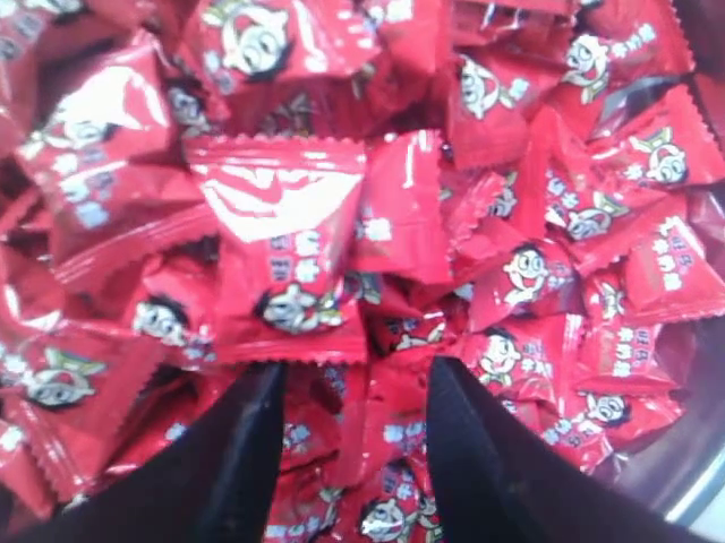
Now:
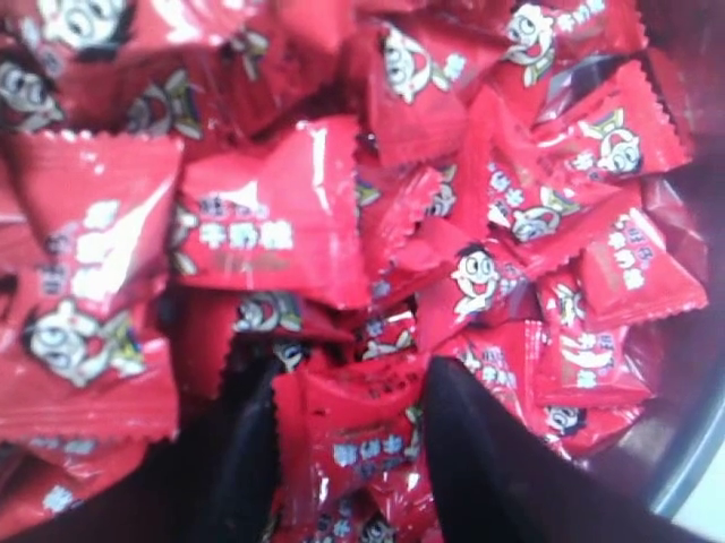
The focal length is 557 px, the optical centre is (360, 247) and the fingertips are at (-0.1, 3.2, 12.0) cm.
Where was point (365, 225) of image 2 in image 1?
[440, 220]
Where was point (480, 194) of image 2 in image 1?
[539, 197]
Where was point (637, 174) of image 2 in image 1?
[682, 185]
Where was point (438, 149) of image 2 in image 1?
[503, 157]
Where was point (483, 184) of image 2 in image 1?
[541, 189]
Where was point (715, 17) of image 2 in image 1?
out of view
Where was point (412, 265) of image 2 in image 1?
[474, 254]
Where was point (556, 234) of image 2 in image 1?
[607, 234]
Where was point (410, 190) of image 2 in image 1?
[476, 191]
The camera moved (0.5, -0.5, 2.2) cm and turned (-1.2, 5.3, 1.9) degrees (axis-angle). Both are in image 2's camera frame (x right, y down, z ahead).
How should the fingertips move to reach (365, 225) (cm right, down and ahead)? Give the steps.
Match in image 1: (440, 220)
Lens distortion: small
Corrected for the turn = (440, 220) rotated by (1.2, -5.3, -1.9) degrees = (387, 207)
Shift in x = 387 − 365 = 22 px
Pixels from centre = 387 − 360 = 27 px
Depth = (focal length × move right − pixels from centre × move ahead) ÷ shift = (557 × 0.5 − 27 × 2.2) ÷ 22 = (278.5 − 59.4) ÷ 22 = 219.1 ÷ 22 = 10.0 cm
Right of the camera = (x − centre x) × depth ÷ focal length = (365 − 360) × 10.0 ÷ 557 = 0.1 cm
Down from the camera = (y − centre y) × depth ÷ focal length = (225 − 247) × 10.0 ÷ 557 = -0.4 cm
From the fingertips = (right, down, depth) − fingertips = (0.1, -0.4, 10.0) − (-0.1, 3.2, 12.0) = (0.2, -3.6, -2.0) cm
Between the fingers? no
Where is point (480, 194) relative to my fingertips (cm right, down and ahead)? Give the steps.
Match in image 1: (539, 197)
Lens distortion: small, but the shift is too small to rely on once the turn is undone
Depth by eye ≈ 12.4 cm
Right of the camera = (x − centre x) × depth ÷ focal length = (480 − 360) × 12.4 ÷ 557 = 2.7 cm
Down from the camera = (y − centre y) × depth ÷ focal length = (194 − 247) × 12.4 ÷ 557 = -1.2 cm
From the fingertips = (right, down, depth) − fingertips = (2.7, -1.2, 12.4) − (-0.1, 3.2, 12.0) = (2.8, -4.4, 0.4) cm
Between the fingers? no
